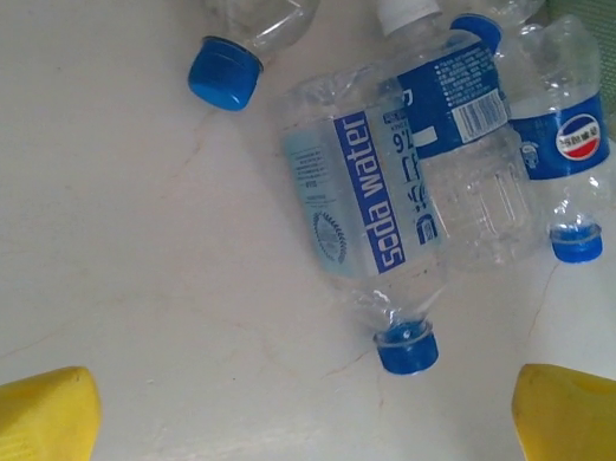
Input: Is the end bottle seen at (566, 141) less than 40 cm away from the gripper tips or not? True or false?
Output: true
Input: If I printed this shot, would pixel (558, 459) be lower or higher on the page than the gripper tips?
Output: lower
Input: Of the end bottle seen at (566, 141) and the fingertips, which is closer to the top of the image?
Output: the end bottle seen at (566, 141)
